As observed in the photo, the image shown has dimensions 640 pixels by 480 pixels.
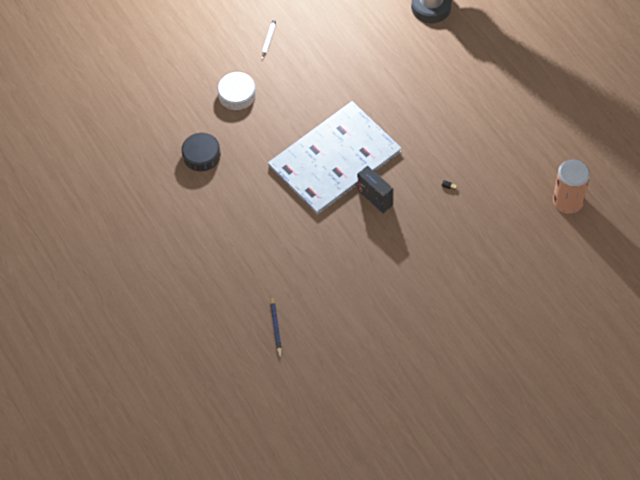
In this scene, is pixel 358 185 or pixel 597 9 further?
pixel 597 9

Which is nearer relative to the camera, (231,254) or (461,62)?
(231,254)

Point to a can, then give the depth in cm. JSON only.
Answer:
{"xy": [571, 186], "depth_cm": 313.0}

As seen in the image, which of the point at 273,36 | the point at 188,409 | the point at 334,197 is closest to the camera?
the point at 188,409

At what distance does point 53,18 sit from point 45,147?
0.36 m

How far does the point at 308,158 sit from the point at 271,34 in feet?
1.18

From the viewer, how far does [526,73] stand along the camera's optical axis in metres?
3.42

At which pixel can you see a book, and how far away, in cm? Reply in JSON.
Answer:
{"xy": [334, 157], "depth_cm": 330.5}

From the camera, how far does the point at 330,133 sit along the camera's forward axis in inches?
131.33

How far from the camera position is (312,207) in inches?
128.17

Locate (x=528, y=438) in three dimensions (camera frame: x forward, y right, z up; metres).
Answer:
(2.983, 0.414, -0.395)

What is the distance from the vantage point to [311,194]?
3.26 metres

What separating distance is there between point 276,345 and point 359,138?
1.738ft

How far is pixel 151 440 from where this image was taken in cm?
301.0

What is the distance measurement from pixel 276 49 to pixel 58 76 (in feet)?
1.66

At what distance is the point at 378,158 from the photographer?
3.30 meters

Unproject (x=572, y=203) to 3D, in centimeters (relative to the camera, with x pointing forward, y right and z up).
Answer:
(318.8, 53.7, 7.8)

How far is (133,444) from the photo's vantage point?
118.38 inches

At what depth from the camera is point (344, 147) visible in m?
3.32
